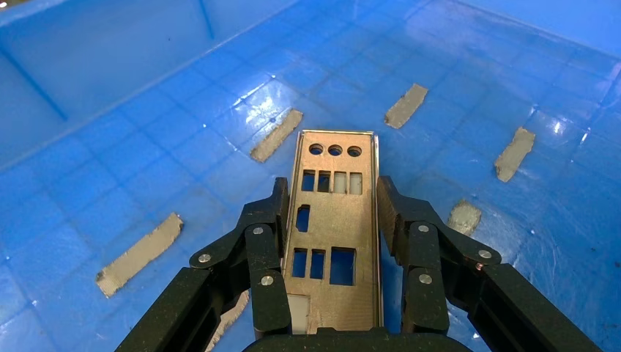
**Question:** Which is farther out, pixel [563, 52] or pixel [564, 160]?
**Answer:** Pixel [563, 52]

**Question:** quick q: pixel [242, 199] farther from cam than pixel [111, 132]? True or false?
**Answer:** False

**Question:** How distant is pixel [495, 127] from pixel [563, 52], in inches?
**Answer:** 4.3 inches

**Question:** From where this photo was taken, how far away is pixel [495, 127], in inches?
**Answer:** 8.1 inches

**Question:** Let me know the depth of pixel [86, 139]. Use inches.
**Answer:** 8.3 inches

